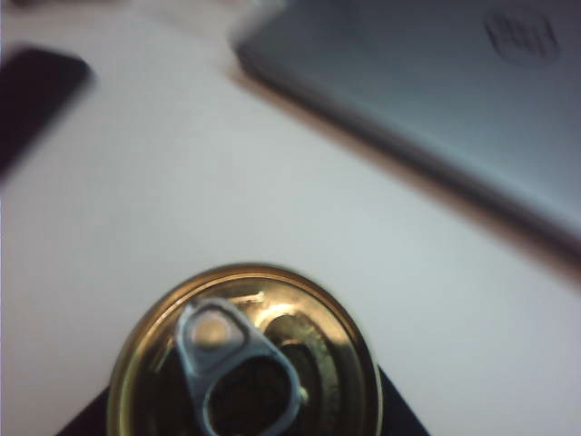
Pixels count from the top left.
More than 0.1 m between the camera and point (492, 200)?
Yes.
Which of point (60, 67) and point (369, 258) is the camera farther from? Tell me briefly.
Point (60, 67) is farther.
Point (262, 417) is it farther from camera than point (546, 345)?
No.
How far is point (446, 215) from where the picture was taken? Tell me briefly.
The camera is 0.218 m from point (446, 215).
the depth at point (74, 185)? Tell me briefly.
0.258 m.
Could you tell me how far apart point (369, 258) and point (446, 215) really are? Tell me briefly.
The distance is about 0.047 m.
